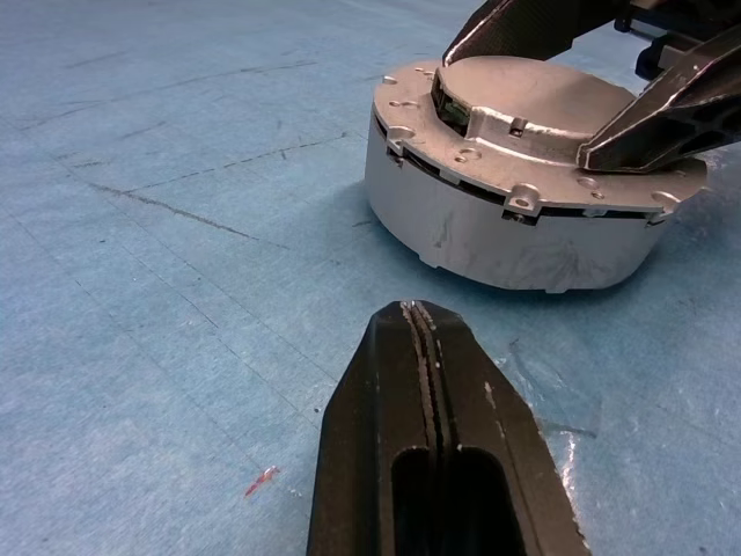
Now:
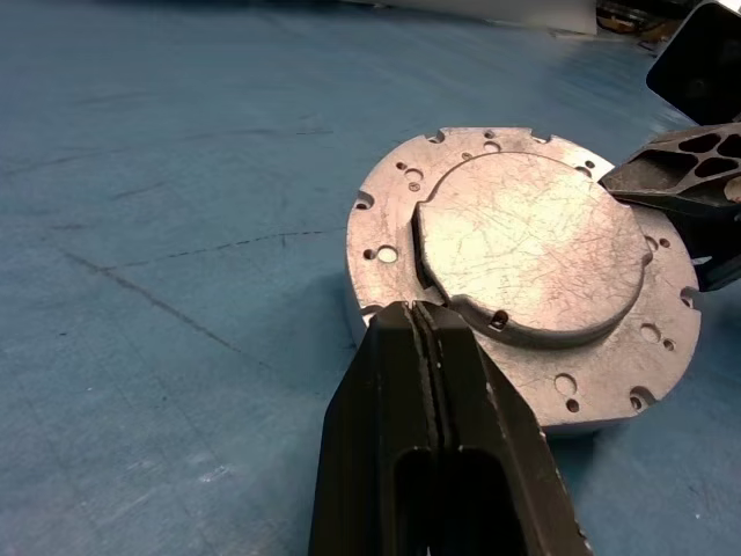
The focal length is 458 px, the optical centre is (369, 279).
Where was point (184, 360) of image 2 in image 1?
[211, 250]
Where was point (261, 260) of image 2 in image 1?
[265, 170]
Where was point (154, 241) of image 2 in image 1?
[166, 167]
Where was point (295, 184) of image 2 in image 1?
[287, 109]
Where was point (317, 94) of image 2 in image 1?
[296, 33]
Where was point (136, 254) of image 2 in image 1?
[152, 178]
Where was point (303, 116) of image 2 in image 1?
[286, 53]
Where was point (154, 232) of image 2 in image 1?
[165, 160]
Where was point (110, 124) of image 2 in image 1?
[105, 81]
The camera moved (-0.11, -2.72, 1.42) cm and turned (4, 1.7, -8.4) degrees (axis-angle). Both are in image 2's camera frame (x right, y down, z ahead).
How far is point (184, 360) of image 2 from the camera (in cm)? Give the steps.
In image 1: (211, 250)
Lens distortion: small
Corrected for the turn = (211, 250) rotated by (-4, -1.7, 8.4) degrees = (200, 258)
Shift in y = 258 − 360 = -102 px
Pixels from centre = 258 − 279 = -21 px
Depth = (focal length × move down − pixels from centre × move ahead) ÷ shift = (458 × (-2.72) − (-21) × 1.42) ÷ (-102) = (-1245.76 − (-29.82)) ÷ (-102) = -1215.94 ÷ (-102) = 11.9 cm
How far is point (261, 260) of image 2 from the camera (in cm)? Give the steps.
In image 1: (265, 170)
Lens distortion: small
Corrected for the turn = (265, 170) rotated by (-4, -1.7, 8.4) degrees = (267, 188)
Shift in y = 188 − 260 = -72 px
Pixels from centre = 188 − 279 = -91 px
Depth = (focal length × move down − pixels from centre × move ahead) ÷ shift = (458 × (-2.72) − (-91) × 1.42) ÷ (-72) = (-1245.76 − (-129.22)) ÷ (-72) = -1116.54 ÷ (-72) = 15.5 cm
